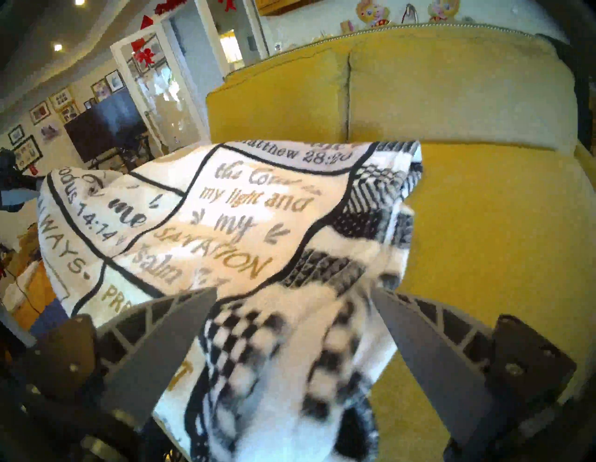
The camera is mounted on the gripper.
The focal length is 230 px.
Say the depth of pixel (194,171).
about 407 mm

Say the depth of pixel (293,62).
about 678 mm

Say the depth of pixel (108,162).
about 3804 mm

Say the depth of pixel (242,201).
about 331 mm

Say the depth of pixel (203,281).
about 222 mm

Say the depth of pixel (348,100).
about 654 mm

